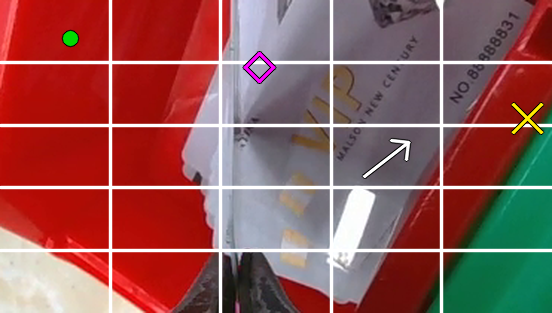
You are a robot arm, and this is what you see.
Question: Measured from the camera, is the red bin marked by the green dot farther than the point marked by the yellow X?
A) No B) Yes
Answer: B

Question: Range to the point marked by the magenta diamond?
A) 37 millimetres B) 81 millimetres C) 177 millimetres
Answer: C

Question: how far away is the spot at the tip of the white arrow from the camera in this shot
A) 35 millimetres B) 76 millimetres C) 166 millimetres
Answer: C

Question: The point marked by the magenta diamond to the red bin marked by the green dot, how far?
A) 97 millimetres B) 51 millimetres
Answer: B

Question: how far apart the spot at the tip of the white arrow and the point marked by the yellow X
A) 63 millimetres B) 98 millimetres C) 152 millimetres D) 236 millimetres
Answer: A

